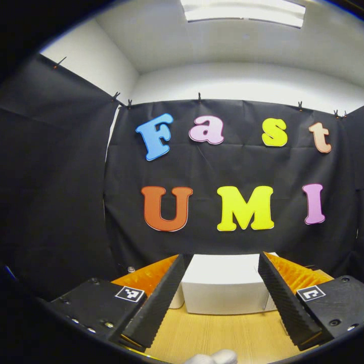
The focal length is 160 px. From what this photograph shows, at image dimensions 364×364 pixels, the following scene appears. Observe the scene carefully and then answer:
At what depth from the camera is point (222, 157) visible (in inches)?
35.43

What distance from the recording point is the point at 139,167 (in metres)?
0.963

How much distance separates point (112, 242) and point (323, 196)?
1.360 metres

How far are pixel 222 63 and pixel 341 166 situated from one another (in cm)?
153.9

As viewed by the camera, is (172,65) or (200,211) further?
(172,65)

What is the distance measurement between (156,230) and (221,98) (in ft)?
3.583

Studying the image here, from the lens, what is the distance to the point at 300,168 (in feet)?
2.610

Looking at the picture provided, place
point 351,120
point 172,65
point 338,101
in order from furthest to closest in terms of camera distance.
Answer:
point 172,65 → point 338,101 → point 351,120

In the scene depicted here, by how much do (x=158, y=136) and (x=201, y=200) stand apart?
51.3cm

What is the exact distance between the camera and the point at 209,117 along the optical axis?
3.130 ft

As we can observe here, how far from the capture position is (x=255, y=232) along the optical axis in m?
0.796

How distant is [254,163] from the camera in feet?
2.820

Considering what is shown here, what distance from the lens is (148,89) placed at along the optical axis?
4.225 feet

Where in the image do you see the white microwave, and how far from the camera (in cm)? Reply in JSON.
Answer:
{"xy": [220, 288], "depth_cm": 39.2}

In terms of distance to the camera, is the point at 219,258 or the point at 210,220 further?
the point at 210,220

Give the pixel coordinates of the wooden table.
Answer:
(225, 335)

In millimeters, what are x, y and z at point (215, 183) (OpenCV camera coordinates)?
(184, 8, 886)

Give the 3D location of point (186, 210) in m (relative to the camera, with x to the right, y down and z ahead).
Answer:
(0.020, 0.175, 0.880)

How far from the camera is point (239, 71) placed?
111.9 centimetres
